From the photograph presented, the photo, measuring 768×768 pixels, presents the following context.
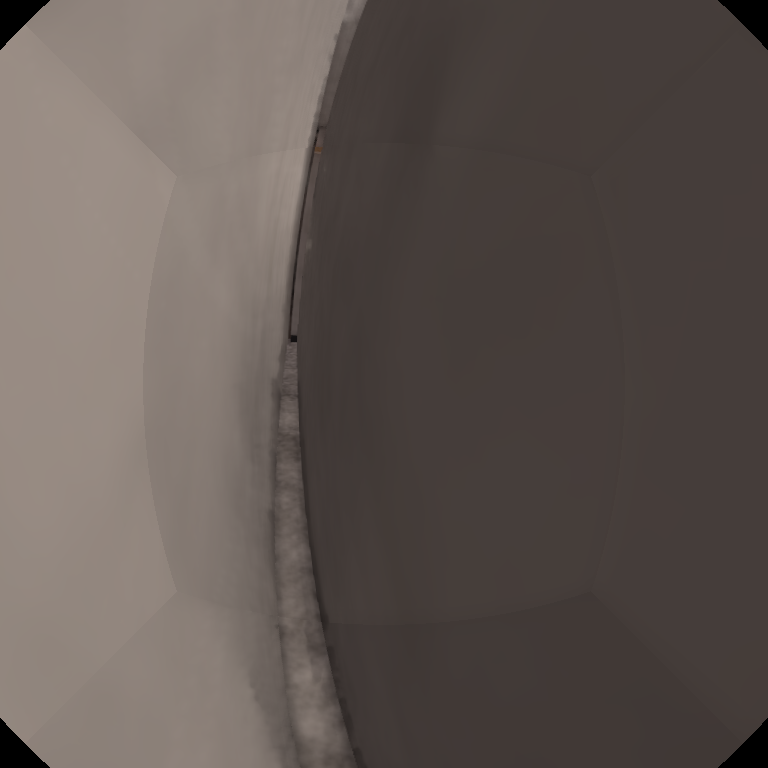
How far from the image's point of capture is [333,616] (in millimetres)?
579

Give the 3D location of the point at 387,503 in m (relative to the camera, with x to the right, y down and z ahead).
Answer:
(0.003, 0.098, 0.239)

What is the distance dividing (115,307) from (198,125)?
15.0cm

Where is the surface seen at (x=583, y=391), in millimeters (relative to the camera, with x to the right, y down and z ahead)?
(58, 2, 76)

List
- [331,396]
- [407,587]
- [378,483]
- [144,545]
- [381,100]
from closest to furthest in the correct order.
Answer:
[144,545], [407,587], [378,483], [381,100], [331,396]

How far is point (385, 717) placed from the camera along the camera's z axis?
20.8cm

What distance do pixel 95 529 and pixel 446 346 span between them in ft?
0.635

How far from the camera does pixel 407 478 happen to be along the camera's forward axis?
0.202 m

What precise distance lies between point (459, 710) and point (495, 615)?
9.0 centimetres

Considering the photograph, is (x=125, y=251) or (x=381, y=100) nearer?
(x=125, y=251)

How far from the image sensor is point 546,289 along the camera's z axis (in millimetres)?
90

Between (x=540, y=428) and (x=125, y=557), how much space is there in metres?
0.197

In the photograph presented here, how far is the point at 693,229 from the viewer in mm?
38

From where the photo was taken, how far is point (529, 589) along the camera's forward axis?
0.277 feet

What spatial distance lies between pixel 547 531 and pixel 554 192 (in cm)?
11.5

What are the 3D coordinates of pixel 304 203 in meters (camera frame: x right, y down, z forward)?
(-1.457, -3.308, 4.823)

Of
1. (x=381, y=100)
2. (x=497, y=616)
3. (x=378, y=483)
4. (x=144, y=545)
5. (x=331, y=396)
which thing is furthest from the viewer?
(x=331, y=396)

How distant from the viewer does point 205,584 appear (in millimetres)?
215

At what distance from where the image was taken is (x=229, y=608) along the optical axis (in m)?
0.279

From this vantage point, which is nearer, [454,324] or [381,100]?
[454,324]

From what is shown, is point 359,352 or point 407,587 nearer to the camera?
point 407,587

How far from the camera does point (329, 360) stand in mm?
622

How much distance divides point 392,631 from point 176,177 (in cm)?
38.8
